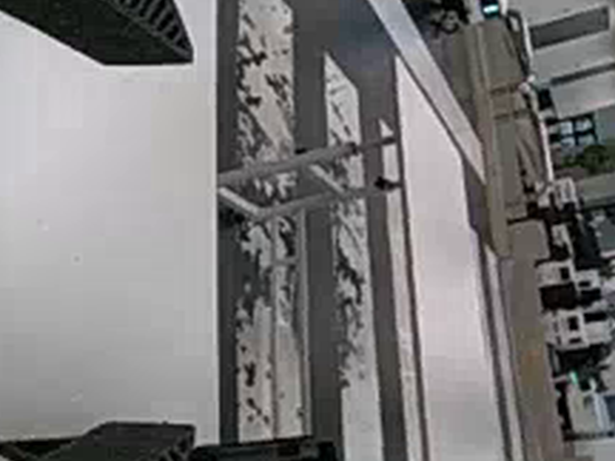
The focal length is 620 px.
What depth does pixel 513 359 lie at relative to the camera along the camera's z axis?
248.57 inches

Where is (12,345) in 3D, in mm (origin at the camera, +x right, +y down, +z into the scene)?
(-185, 74, 436)

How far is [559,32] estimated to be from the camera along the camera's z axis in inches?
347.81

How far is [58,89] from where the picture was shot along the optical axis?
20.30 inches

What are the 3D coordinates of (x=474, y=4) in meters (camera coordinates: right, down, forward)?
(1.446, -1.975, 5.226)

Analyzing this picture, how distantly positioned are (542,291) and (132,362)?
883.2 centimetres

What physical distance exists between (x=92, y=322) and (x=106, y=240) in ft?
0.22

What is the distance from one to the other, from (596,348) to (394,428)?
7.09 meters

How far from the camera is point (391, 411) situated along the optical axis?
2.97 meters

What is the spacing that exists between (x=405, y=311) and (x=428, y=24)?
298.7 cm

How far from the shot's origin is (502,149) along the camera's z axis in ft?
23.19

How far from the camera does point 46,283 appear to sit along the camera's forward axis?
1.538 ft

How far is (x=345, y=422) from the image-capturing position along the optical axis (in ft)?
8.28

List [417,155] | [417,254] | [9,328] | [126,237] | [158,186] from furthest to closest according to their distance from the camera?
[417,155]
[417,254]
[158,186]
[126,237]
[9,328]

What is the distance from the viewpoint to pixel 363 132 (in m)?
3.33

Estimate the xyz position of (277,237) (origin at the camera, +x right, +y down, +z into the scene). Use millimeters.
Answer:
(-98, 26, 2320)

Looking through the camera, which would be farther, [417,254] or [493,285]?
[493,285]

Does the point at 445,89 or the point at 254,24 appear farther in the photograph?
the point at 445,89

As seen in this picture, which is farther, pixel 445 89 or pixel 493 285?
pixel 493 285

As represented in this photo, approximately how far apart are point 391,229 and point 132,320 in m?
3.03

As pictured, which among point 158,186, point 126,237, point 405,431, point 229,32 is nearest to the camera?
point 126,237

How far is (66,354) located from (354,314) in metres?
2.40

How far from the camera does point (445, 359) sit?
4.396 ft
